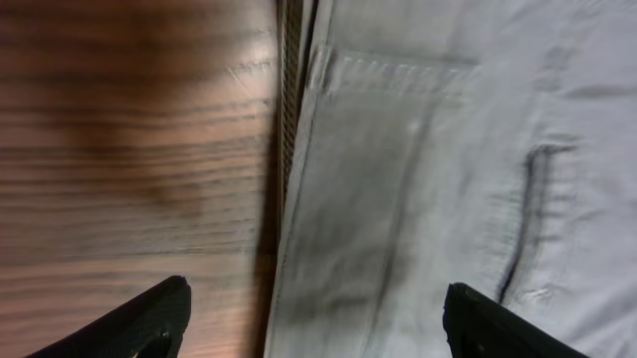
how much sideways and how much vertical for the gripper to target the grey cloth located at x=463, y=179
Use cm. Reply in plain English. You'd go 6.2 cm right and 1.2 cm up.
What is the projected distance from the fingertips to the grey cloth along the approach direction? Use cm. Reply in plain English. 5.2 cm along the approach axis.
